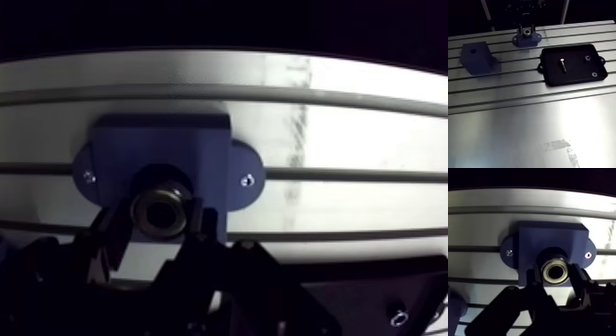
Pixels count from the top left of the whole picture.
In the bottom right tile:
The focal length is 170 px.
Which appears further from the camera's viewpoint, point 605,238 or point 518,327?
point 518,327

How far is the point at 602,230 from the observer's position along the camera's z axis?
20.1 cm

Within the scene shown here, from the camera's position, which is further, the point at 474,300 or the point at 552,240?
the point at 474,300

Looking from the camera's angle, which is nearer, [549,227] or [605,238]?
[549,227]

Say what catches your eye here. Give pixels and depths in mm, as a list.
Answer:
- blue housing [551, 239]: 178 mm

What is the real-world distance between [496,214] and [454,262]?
9.0cm

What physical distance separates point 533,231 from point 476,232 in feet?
0.234

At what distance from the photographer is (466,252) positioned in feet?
0.683

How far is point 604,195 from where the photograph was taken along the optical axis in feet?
0.602

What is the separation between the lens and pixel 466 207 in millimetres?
186

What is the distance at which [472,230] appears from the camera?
19.5cm

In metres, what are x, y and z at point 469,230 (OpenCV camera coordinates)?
(-0.074, -0.026, 0.195)

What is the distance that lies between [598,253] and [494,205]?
14.6 centimetres

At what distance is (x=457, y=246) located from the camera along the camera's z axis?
0.210 m

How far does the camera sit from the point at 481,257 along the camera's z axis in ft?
0.697

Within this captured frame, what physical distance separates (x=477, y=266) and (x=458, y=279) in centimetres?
4.3

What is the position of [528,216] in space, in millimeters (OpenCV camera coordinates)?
(-4, -39, 190)

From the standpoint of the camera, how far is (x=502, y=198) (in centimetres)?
18.0
